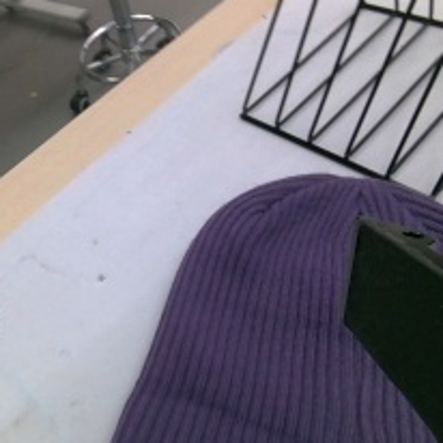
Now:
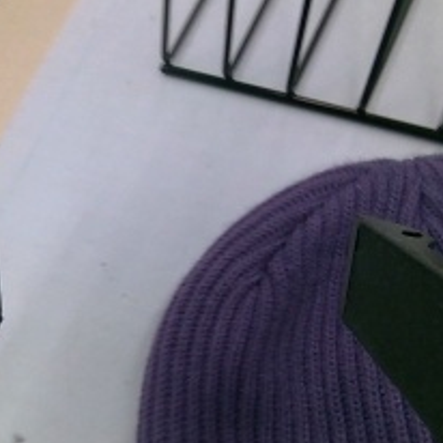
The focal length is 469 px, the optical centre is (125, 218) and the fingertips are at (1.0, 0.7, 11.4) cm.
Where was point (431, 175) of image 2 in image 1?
[368, 186]
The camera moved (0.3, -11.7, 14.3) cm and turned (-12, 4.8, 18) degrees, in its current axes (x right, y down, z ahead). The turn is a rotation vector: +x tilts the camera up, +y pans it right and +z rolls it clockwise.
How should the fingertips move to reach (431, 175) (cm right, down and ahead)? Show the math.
Same point in image 1: (368, 186)
Lens distortion: small
With the camera's turn undone = (368, 186) rotated by (12, -4.8, -18) degrees = (295, 19)
Disparity in y = 19 - 175 = -156 px
Pixels from centre = 19 - 218 = -199 px
Depth = (focal length × move down - pixels from centre × move ahead) / disparity = (469 × (-11.7) - (-199) × 14.3) / (-156) = (-5487.3 - (-2845.7)) / (-156) = -2641.6 / (-156) = 16.9 cm
Right of the camera = (x - centre x) × depth / focal length = (431 - 125) × 16.9 / 469 = 11.0 cm
Down from the camera = (y - centre y) × depth / focal length = (175 - 218) × 16.9 / 469 = -1.5 cm
Offset = (right, down, depth) - fingertips = (11.0, -1.5, 16.9) - (1.0, 0.7, 11.4) = (10.0, -2.2, 5.5) cm
Would closing now pinch that exact spot? no
